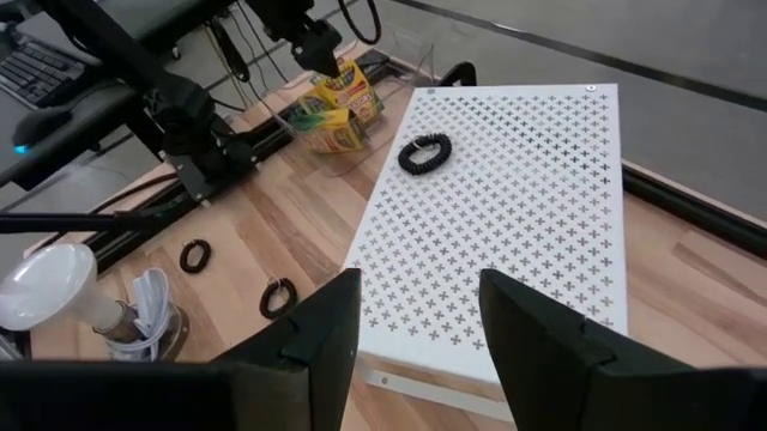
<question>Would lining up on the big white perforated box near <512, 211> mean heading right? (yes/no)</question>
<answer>Yes</answer>
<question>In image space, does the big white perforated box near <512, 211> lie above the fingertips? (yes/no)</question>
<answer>Yes</answer>
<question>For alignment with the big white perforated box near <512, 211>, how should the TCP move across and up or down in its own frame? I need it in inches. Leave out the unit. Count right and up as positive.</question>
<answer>3.9, -2.3</answer>
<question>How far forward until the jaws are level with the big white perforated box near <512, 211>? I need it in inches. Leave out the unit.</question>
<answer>8.7</answer>
